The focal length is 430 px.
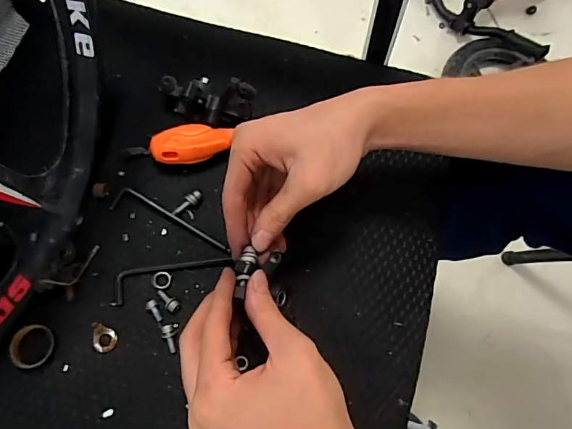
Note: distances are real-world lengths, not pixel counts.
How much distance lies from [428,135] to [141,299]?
9.94 inches

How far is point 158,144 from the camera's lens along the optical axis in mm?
355

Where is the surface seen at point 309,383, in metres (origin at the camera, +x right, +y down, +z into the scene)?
(0.012, 0.093, 0.236)

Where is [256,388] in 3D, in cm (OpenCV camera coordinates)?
(-1.6, 9.4, 22.8)

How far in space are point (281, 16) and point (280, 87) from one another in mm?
692

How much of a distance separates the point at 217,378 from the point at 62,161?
0.235 m

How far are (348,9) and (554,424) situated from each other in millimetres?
944

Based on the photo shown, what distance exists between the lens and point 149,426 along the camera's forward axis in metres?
0.307

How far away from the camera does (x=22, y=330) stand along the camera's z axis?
316 mm

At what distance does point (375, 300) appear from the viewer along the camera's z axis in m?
0.358

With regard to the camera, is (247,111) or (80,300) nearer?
(80,300)

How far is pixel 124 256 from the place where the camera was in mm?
351

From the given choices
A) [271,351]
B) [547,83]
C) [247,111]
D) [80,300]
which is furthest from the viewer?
[247,111]

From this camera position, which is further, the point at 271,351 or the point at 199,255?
the point at 199,255

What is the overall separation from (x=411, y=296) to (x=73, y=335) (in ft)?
0.901

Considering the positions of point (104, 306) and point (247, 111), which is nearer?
point (104, 306)

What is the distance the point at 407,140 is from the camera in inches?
12.05

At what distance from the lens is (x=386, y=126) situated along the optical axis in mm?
294

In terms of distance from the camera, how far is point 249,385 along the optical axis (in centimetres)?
22.9

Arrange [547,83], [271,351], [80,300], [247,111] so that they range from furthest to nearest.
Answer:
[247,111] > [80,300] > [547,83] > [271,351]

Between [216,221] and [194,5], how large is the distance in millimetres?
804

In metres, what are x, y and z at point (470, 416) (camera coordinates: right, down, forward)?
(0.324, 0.356, 0.778)

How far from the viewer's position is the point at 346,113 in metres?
0.284
